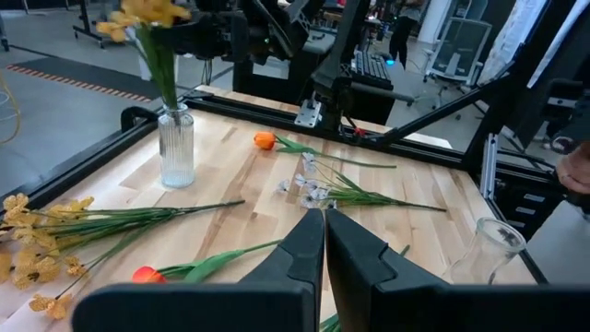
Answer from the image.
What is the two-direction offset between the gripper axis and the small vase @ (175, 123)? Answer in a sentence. Move the gripper 0.193 m to the left and 0.032 m down.
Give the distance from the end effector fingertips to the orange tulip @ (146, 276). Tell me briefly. approx 0.286 m
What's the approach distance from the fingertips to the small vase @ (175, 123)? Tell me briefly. Estimated 0.342 m.
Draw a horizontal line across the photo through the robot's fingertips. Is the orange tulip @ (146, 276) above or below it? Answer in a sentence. The orange tulip @ (146, 276) appears below the robot's fingertips in the photo.
